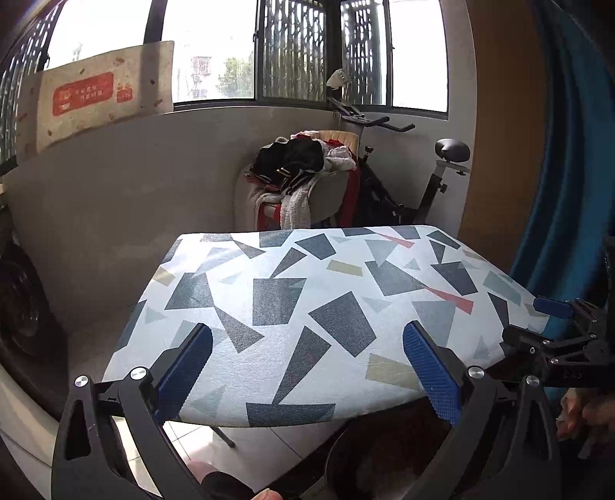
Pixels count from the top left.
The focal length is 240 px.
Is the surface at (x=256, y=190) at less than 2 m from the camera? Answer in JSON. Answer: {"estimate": true}
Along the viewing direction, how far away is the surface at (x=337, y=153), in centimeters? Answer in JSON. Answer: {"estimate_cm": 109.5}
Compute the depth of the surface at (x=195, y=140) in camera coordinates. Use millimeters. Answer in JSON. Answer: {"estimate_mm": 1049}
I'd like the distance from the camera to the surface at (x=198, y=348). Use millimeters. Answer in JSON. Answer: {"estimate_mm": 95}
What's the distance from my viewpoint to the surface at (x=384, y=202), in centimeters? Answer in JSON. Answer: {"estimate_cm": 118.3}
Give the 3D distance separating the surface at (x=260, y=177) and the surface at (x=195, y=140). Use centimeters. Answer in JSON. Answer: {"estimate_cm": 42.0}
